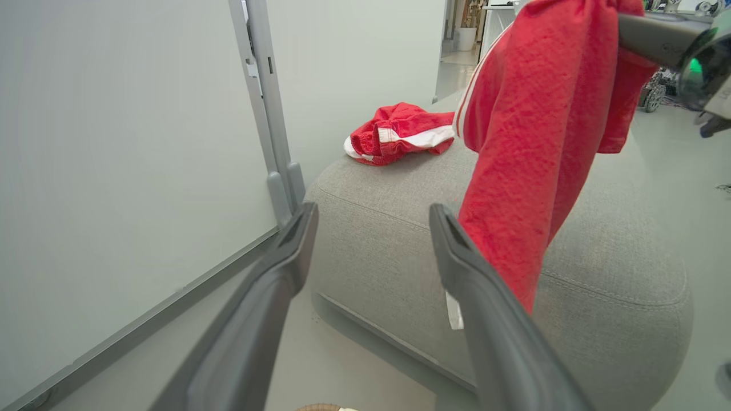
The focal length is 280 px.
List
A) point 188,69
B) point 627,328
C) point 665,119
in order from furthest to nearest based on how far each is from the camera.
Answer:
point 665,119 > point 188,69 > point 627,328

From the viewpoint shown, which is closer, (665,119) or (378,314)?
(378,314)

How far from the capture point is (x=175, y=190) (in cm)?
56.2

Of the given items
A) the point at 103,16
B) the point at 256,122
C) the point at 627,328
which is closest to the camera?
the point at 627,328

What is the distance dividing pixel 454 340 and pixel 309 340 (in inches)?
13.68

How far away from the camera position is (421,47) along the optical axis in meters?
1.09

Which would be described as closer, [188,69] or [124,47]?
[124,47]

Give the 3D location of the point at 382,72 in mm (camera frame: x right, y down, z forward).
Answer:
(58, -508, 963)

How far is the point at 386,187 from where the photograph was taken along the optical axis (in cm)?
44.3

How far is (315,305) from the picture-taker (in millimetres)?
684

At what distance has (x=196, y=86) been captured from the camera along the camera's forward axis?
531 millimetres

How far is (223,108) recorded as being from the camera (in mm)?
588

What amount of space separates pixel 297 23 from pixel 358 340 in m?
0.76

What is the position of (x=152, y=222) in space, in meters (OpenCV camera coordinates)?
(-0.427, 0.011, 0.545)

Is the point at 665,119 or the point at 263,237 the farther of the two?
the point at 665,119

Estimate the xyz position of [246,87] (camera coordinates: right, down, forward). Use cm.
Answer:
(-26.6, -29.3, 61.5)

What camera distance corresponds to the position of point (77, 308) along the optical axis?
48.2cm

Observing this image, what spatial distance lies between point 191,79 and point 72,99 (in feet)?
0.62

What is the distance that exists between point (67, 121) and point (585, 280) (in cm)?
74.0

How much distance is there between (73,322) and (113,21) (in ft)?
1.73

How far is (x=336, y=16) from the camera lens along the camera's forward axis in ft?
2.39

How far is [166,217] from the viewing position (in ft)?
1.85

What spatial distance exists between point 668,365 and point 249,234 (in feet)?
2.64
